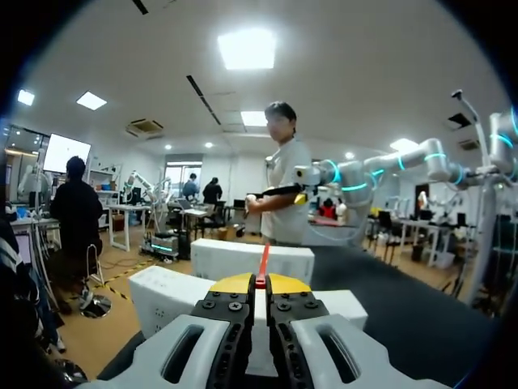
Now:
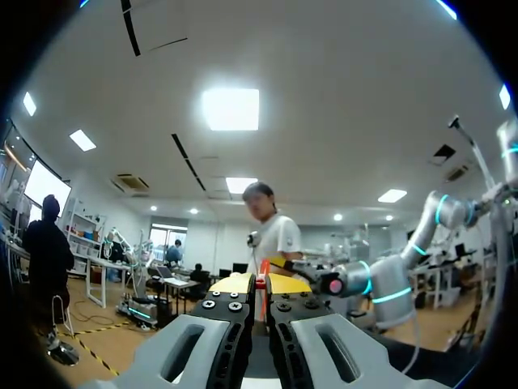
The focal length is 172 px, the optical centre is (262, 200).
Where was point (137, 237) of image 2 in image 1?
[154, 176]
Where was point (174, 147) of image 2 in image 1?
[189, 87]
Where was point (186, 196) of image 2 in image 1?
[201, 132]
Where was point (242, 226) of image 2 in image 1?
[256, 156]
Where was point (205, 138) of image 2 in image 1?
[220, 76]
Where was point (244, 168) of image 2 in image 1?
[259, 101]
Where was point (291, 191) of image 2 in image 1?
[305, 125]
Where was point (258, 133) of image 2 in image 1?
[273, 71]
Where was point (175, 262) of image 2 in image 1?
[192, 196]
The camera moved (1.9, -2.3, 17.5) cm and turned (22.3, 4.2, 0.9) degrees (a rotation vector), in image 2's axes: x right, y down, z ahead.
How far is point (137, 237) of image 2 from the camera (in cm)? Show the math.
Match in image 1: (154, 176)
Lens distortion: too large to triangulate
Depth ≈ 448.8 cm
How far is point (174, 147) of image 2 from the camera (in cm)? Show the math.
Match in image 1: (189, 87)
Lens distortion: too large to triangulate
Depth ≈ 222.7 cm
